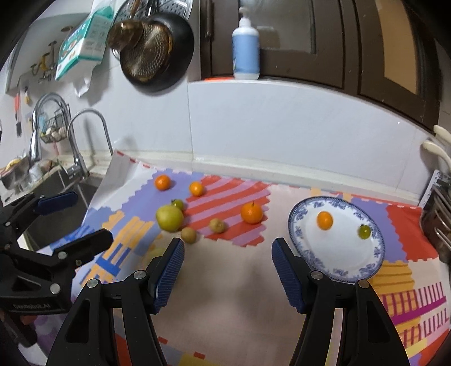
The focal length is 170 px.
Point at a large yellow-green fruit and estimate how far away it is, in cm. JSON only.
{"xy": [169, 216], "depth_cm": 27.9}
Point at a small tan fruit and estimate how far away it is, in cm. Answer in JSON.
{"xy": [216, 225], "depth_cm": 28.9}
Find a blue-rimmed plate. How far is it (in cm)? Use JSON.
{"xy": [337, 252], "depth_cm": 24.8}
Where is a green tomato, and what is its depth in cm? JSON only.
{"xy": [364, 229], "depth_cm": 25.8}
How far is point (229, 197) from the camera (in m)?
0.382
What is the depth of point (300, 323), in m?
0.163
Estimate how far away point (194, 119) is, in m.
0.387
